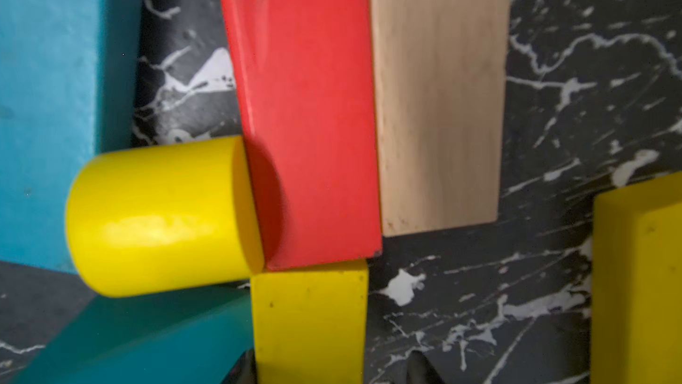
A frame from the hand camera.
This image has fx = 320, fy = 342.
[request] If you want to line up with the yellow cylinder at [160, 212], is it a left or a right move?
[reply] Left.
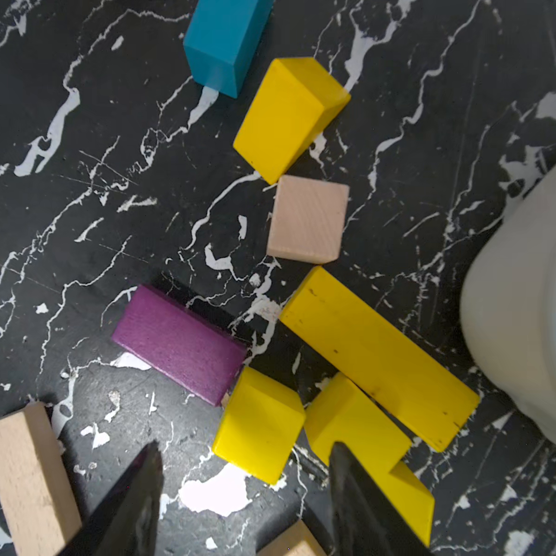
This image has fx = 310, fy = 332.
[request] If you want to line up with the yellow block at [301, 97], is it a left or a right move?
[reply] Right.
